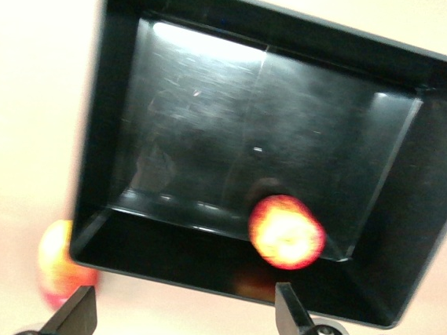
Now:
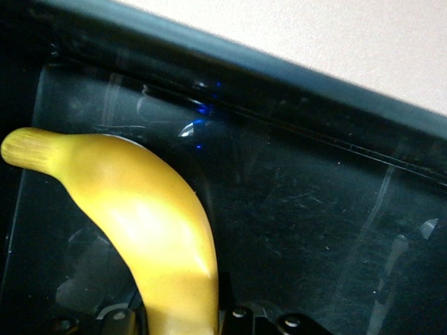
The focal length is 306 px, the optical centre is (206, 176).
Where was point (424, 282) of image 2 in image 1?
[341, 124]
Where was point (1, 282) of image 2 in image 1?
[118, 137]
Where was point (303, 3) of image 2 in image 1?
out of view
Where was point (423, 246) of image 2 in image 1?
[338, 103]
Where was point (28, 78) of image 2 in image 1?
[136, 22]
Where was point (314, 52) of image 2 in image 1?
[274, 1]
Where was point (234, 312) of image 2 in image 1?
on the gripper
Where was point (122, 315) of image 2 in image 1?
on the gripper
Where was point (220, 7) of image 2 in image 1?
out of view
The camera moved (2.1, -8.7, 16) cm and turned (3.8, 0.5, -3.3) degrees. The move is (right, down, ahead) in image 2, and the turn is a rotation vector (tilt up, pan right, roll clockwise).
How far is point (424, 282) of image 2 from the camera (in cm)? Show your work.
In image 1: (341, 124)
Lens distortion: small
Corrected for the turn = (341, 124) rotated by (-3.8, -0.5, 3.3) degrees = (339, 152)
Parallax in y = 152 − 282 = -130 px
Pixels from centre = 152 − 176 = -24 px
Depth = (focal length × move down − pixels from centre × move ahead) ÷ parallax = (306 × (-8.7) − (-24) × 16) ÷ (-130) = (-2662.2 − (-384)) ÷ (-130) = -2278.2 ÷ (-130) = 17.5 cm
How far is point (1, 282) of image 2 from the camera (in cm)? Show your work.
In image 1: (118, 137)
Lens distortion: small
Corrected for the turn = (118, 137) rotated by (-3.8, -0.5, 3.3) degrees = (118, 152)
Parallax in y = 152 − 282 = -130 px
Pixels from centre = 152 − 176 = -24 px
Depth = (focal length × move down − pixels from centre × move ahead) ÷ parallax = (306 × (-8.7) − (-24) × 16) ÷ (-130) = (-2662.2 − (-384)) ÷ (-130) = -2278.2 ÷ (-130) = 17.5 cm
